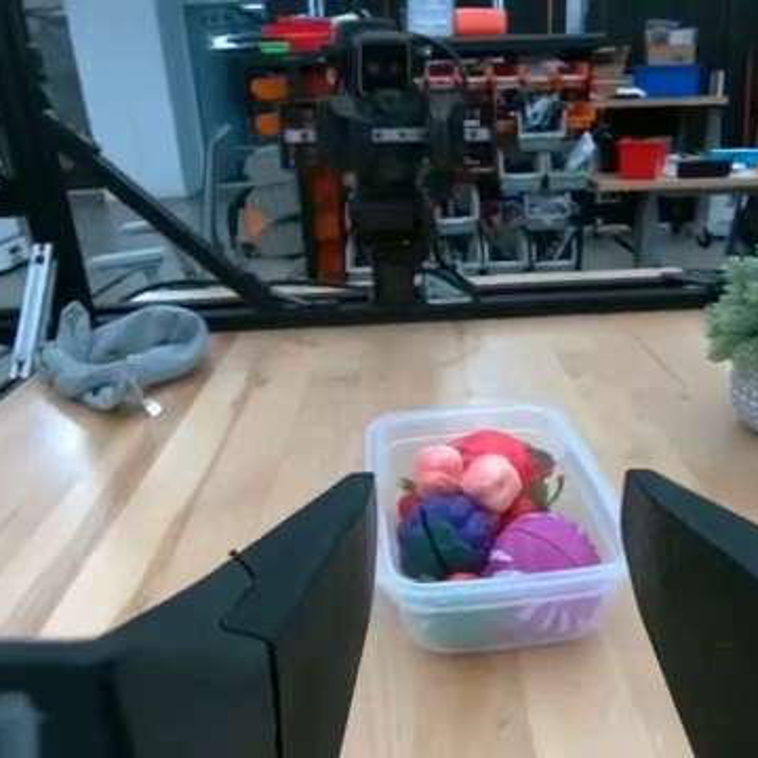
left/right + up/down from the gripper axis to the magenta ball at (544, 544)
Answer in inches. Right by 1.7 in and down by 5.1 in
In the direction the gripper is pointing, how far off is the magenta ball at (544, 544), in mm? About 183 mm
